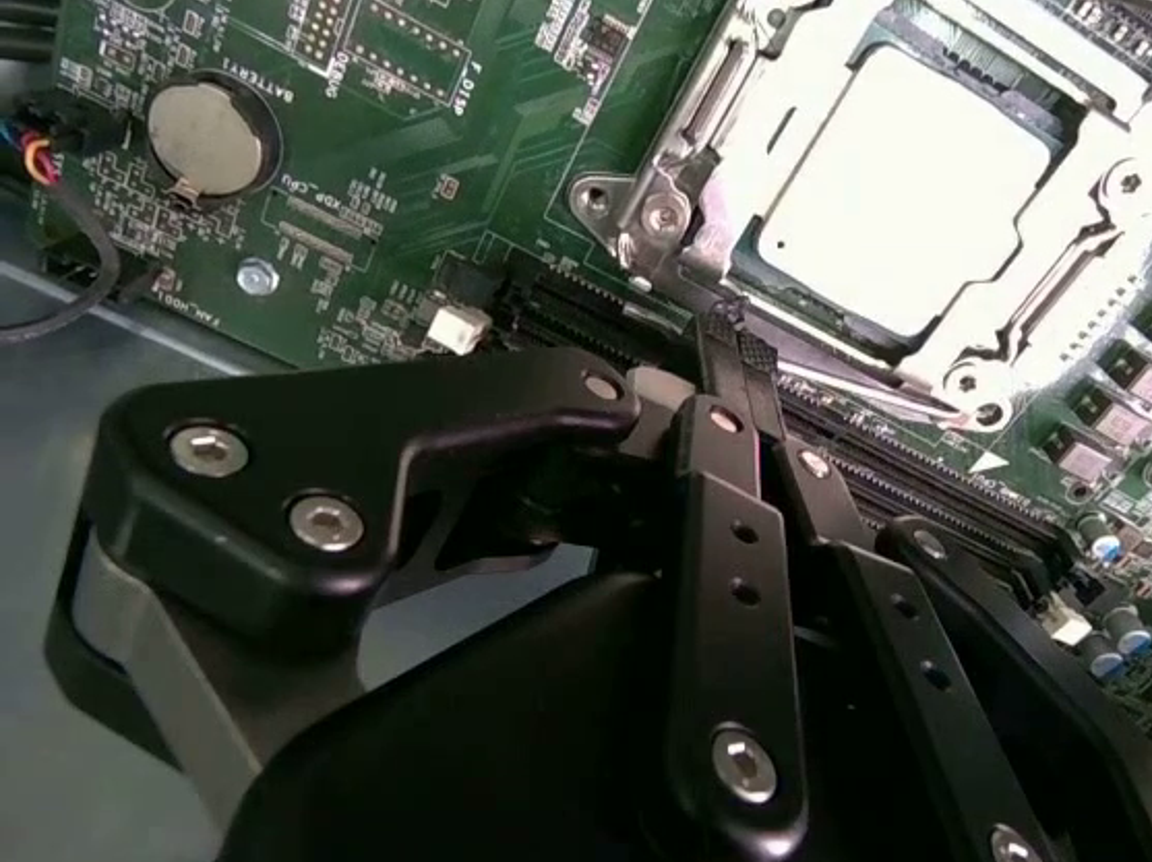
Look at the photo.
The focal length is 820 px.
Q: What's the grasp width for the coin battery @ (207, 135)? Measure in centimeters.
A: 2.3 centimeters
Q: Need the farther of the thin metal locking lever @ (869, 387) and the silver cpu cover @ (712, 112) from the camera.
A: The thin metal locking lever
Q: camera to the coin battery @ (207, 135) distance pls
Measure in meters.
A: 0.144 meters
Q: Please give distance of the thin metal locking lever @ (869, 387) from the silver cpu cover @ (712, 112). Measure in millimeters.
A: 65 millimeters
